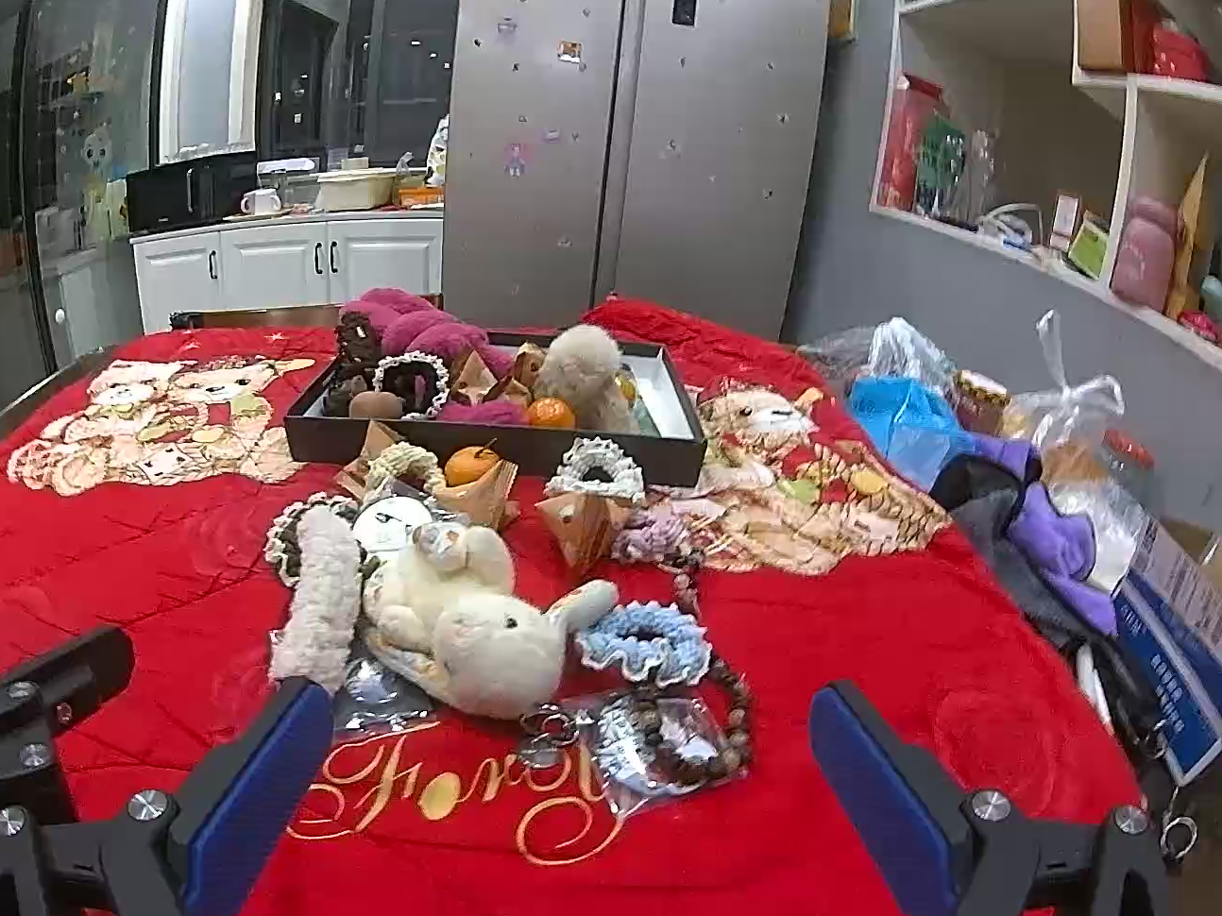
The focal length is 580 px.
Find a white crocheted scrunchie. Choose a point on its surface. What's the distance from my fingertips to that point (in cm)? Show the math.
Where the fingertips would meet: pixel (572, 669), depth ≈ 12.9 cm
White crocheted scrunchie: pixel (601, 466), depth ≈ 39.6 cm
Ahead = object depth - fingertip depth = 39.6 - 12.9 = 26.7 cm
Right of the fingertips ≈ 2.2 cm
Down from the fingertips ≈ -6.6 cm
Straight-line distance = √(ahead² + right² + down²) = √(26.7² + 2.2² + (-6.6)²) = 27.6 cm
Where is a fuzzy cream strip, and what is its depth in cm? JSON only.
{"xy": [315, 602], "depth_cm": 24.2}
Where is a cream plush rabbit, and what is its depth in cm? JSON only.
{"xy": [476, 612], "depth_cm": 23.1}
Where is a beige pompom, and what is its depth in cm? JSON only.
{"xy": [580, 371], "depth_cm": 42.7}
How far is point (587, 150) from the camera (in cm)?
118.4
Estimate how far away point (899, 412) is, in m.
0.45
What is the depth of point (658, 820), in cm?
20.6
